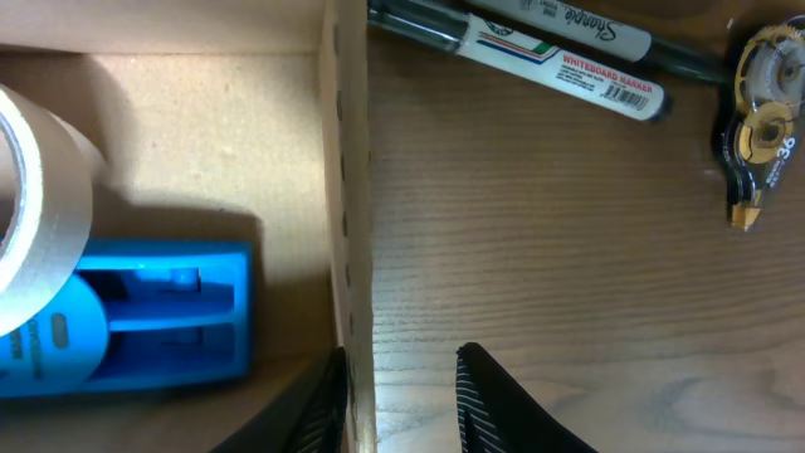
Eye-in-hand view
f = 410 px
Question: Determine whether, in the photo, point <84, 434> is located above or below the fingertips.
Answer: Below.

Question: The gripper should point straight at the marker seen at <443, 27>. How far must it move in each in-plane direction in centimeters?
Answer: Right by 1.6 centimetres / up by 7.5 centimetres.

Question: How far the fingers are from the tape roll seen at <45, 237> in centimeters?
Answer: 10.6 centimetres.

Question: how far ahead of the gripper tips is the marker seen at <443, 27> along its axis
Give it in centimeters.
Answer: 9.4 centimetres.

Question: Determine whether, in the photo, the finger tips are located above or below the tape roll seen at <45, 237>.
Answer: Below.

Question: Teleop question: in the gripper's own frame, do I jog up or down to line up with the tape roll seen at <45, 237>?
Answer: Up.

